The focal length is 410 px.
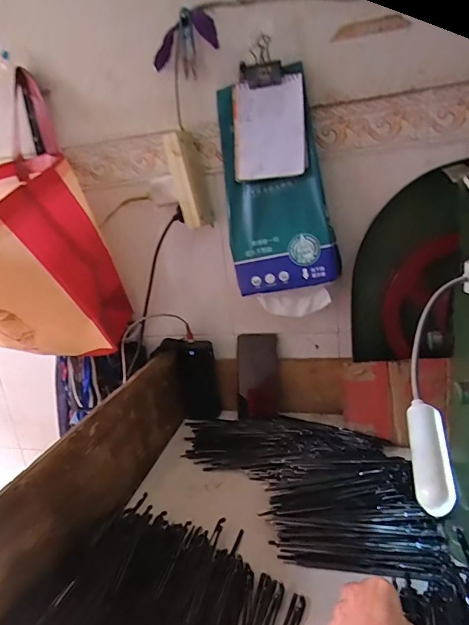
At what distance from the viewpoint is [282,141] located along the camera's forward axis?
1.970 feet

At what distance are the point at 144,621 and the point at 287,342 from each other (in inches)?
18.97

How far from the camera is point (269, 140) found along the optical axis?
1.994ft

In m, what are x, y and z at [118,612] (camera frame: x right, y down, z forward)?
(-0.113, 0.291, 0.397)

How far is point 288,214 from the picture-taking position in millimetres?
623

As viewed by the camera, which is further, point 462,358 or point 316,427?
point 316,427

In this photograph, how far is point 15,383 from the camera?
95.8 centimetres

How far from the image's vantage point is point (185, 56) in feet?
2.071

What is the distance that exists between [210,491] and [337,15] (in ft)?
2.353

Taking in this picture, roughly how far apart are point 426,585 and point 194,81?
727mm

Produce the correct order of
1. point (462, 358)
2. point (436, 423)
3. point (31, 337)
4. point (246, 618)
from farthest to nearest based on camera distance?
point (31, 337), point (462, 358), point (246, 618), point (436, 423)

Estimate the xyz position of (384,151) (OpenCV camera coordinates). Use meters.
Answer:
(0.228, -0.243, 0.620)

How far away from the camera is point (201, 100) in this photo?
0.652 meters

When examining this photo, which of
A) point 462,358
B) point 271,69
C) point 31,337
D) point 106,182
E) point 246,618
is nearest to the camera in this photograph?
point 246,618

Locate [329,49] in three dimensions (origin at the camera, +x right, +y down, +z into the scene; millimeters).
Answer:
(144, -399, 622)

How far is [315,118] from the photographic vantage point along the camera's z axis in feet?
1.992

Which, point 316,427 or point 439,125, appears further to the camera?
point 316,427

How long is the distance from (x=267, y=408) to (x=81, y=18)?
0.729 meters

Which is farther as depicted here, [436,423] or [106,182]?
[106,182]

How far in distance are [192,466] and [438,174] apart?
1.808ft

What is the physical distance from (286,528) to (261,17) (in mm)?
688

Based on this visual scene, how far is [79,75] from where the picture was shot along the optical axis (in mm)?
692

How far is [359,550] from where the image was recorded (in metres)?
0.470
